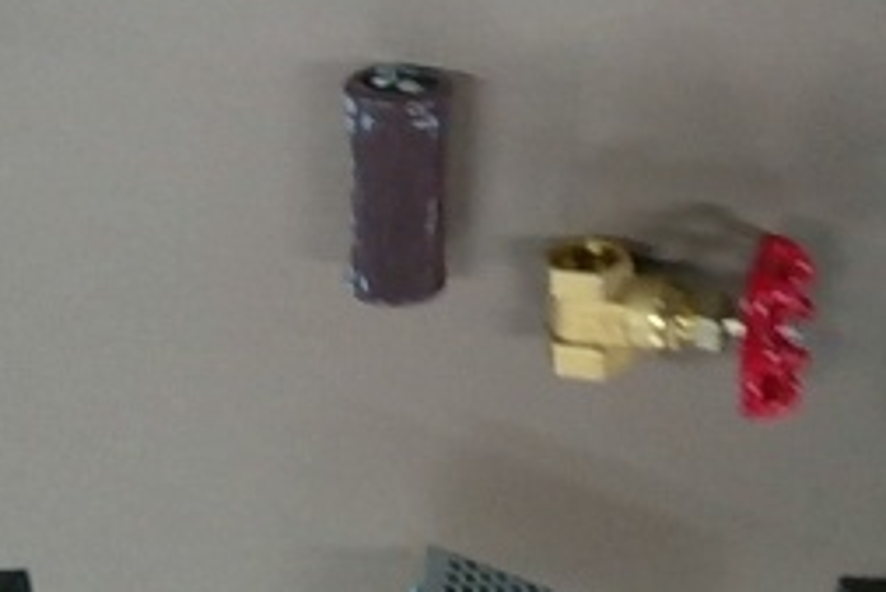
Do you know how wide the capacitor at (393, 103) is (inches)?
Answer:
0.9in
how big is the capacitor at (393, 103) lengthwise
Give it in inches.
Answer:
2.6in
